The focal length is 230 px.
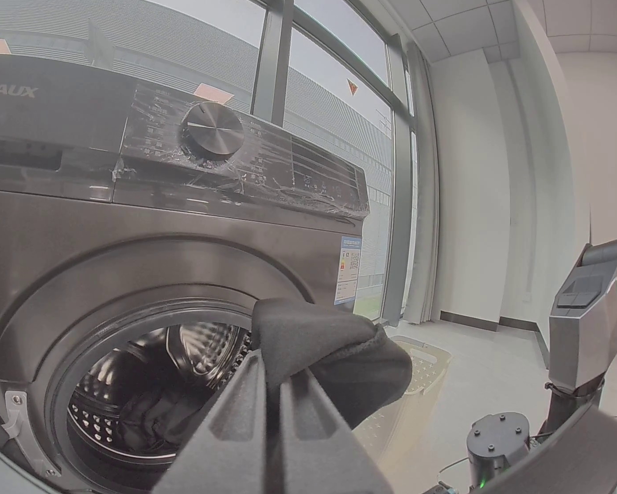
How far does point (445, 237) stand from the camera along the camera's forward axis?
212.5cm

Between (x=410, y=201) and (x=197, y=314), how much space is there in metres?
2.047

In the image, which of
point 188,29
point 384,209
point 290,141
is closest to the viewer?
point 290,141

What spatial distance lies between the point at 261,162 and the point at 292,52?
126.5cm

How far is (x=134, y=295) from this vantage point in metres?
0.165

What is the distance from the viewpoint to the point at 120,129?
12.8 centimetres

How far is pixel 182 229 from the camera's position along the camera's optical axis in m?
0.184

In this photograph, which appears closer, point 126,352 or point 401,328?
point 126,352

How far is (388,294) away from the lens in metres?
1.973

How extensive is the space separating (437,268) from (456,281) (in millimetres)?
231

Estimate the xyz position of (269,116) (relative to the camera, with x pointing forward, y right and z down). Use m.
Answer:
(0.833, -0.142, -0.527)

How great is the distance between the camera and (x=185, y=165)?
0.563 feet

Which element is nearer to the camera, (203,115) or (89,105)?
(89,105)

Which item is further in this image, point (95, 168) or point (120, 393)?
point (120, 393)

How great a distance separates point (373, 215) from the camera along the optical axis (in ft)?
5.722

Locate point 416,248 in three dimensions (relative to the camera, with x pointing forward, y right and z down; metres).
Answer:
(2.058, 0.987, 0.019)

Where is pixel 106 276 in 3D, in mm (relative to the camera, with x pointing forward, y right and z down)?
(144, -164, 28)

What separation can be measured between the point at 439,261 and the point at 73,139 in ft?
8.306

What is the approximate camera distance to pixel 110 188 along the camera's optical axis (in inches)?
5.23

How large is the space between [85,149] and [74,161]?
0.013m

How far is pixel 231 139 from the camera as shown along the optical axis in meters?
0.196

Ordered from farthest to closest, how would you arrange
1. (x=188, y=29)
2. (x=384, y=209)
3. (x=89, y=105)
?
(x=384, y=209) > (x=188, y=29) > (x=89, y=105)

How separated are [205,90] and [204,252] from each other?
90.4 cm
